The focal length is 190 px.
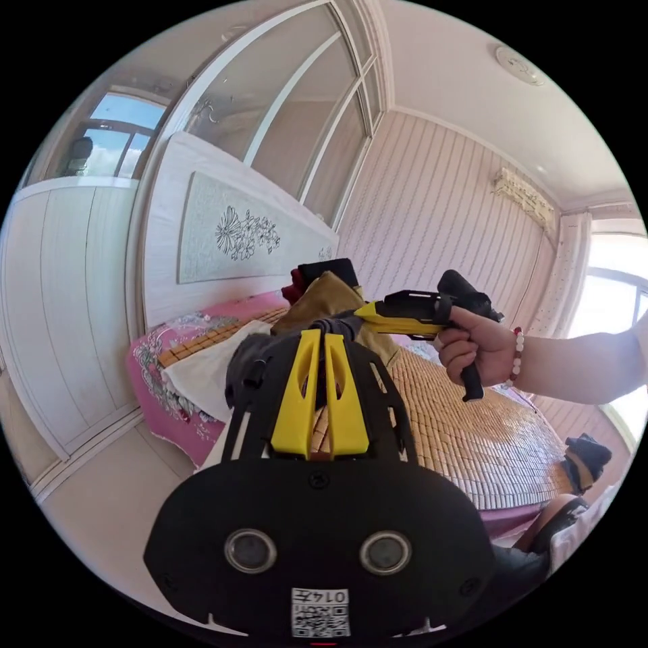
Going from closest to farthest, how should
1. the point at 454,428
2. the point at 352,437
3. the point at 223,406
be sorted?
1. the point at 352,437
2. the point at 223,406
3. the point at 454,428

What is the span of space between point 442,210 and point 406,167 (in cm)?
69.4

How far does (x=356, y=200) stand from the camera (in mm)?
2020

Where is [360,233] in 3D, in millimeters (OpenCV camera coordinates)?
(416, -1206, 2153)

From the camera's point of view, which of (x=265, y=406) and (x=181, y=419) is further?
(x=181, y=419)

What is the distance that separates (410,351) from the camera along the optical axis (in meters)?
1.087

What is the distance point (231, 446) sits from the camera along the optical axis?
58mm

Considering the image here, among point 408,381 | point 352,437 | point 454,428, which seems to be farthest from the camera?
point 408,381

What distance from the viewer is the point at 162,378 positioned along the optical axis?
0.343 meters

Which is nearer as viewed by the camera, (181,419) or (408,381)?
(181,419)

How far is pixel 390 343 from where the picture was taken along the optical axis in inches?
21.74

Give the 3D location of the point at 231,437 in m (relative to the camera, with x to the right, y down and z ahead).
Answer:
(-0.036, 0.040, 0.061)

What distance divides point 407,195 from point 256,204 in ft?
6.643

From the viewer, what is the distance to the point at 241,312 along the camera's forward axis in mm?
718

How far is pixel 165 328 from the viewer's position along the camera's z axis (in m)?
0.446

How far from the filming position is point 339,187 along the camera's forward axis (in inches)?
71.71

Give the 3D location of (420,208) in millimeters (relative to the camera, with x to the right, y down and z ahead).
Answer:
(1122, -1457, 1839)

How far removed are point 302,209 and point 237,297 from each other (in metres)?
0.718

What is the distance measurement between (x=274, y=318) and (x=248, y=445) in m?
0.748

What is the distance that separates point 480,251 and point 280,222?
233.6 cm

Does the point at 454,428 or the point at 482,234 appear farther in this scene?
the point at 482,234

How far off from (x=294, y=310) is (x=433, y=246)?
86.69 inches

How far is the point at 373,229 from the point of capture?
82.38 inches
